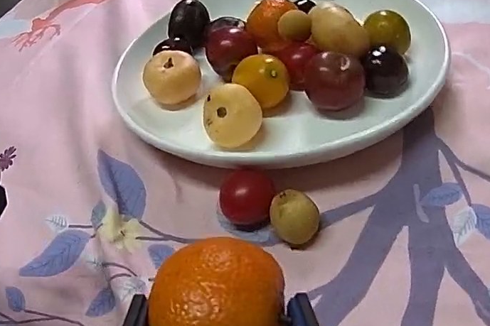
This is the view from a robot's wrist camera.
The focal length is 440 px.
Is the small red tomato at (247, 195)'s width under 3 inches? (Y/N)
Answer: Y
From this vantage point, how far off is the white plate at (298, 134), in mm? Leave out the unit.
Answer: 278
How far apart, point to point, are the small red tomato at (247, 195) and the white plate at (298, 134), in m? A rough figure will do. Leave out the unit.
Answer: 0.07
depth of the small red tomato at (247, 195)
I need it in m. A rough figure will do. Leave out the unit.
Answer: 0.24
